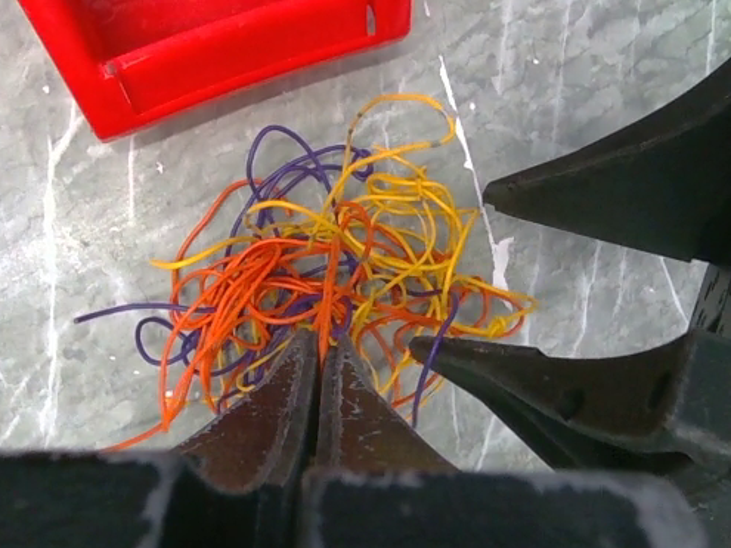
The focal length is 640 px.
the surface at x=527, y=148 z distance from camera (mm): 283
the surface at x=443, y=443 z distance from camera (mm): 282
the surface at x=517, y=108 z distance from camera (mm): 281
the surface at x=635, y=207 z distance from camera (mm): 205
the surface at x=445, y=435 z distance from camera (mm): 282
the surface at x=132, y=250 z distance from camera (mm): 247
